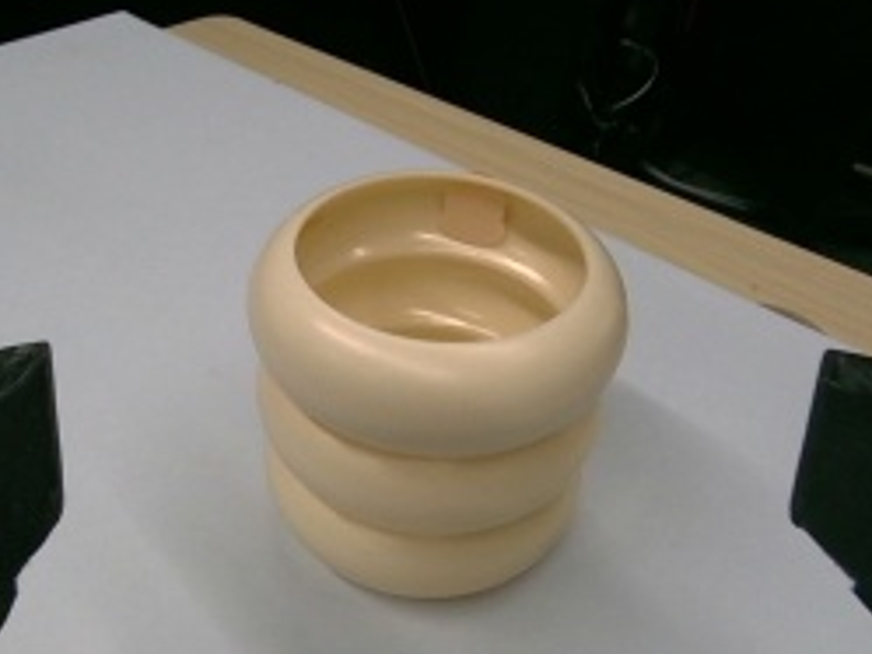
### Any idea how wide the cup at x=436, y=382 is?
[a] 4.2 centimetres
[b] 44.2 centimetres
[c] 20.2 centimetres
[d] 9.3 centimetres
[d]

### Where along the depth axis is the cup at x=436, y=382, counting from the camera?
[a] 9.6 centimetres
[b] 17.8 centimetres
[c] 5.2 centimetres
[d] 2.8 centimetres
[b]

